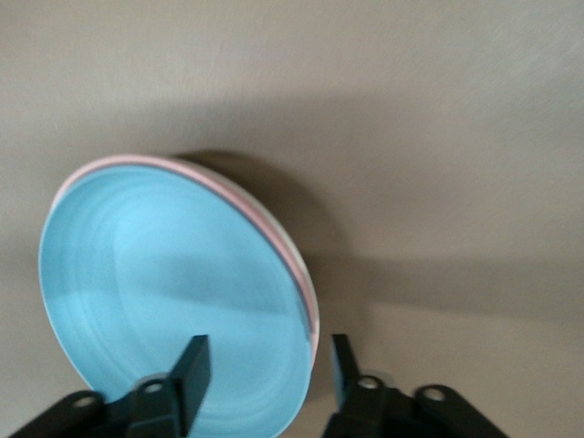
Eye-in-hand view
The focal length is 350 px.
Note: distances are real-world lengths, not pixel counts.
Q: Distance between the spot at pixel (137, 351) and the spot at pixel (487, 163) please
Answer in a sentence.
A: The actual distance between the spot at pixel (137, 351) and the spot at pixel (487, 163) is close to 254 millimeters.
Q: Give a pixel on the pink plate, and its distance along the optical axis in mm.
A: (228, 189), 184 millimeters
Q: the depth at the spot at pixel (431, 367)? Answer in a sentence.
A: Looking through the camera, the spot at pixel (431, 367) is about 221 millimeters away.
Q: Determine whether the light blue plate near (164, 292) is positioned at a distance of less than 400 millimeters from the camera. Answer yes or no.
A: yes
